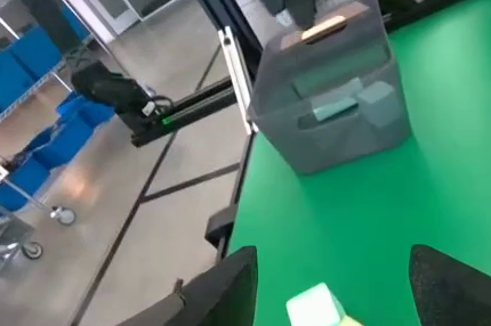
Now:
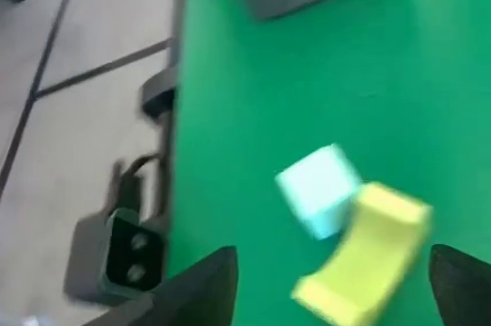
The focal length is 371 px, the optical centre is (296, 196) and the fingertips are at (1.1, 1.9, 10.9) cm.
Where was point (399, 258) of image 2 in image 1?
out of view
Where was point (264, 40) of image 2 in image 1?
[300, 190]
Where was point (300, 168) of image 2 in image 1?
[301, 298]
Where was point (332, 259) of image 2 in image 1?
out of view
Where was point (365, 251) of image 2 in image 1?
out of view
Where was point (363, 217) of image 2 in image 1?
out of view
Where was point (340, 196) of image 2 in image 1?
[330, 325]
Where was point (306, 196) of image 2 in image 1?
[303, 321]
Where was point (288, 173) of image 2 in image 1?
[291, 302]
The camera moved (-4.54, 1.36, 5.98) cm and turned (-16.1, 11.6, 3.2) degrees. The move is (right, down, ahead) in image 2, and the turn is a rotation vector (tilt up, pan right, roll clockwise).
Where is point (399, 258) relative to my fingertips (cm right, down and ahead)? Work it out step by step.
Match in image 1: out of view, so can't triangulate
Depth ~ 16.5 cm
Right of the camera = (x - centre x) * depth / focal length = (399 - 296) * 16.5 / 371 = 4.6 cm
Down from the camera = (y - centre y) * depth / focal length = (258 - 196) * 16.5 / 371 = 2.8 cm
From the fingertips = (right, down, depth) - fingertips = (4.6, 2.8, 16.5) - (1.1, 1.9, 10.9) = (3.5, 0.9, 5.6) cm
If I closed now, would that point be between the fingertips? no
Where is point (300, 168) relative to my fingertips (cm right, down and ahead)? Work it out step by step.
Match in image 1: (301, 298)
Lens distortion: small
Corrected for the turn = (301, 298) rotated by (16.1, -11.6, -3.2) degrees = (229, 193)
Parallax in x = 229 - 300 = -71 px
Pixels from centre = 229 - 296 = -67 px
Depth = (focal length * move right - pixels from centre * move ahead) / parallax = (371 * (-4.54) - (-67) * 5.98) / (-71) = (-1684.34 - (-400.66)) / (-71) = -1283.68 / (-71) = 18.1 cm
Right of the camera = (x - centre x) * depth / focal length = (300 - 296) * 18.1 / 371 = 0.2 cm
Down from the camera = (y - centre y) * depth / focal length = (168 - 196) * 18.1 / 371 = -1.4 cm
From the fingertips = (right, down, depth) - fingertips = (0.2, -1.4, 18.1) - (1.1, 1.9, 10.9) = (-0.9, -3.3, 7.2) cm
If I closed now, would that point be between the fingertips? no
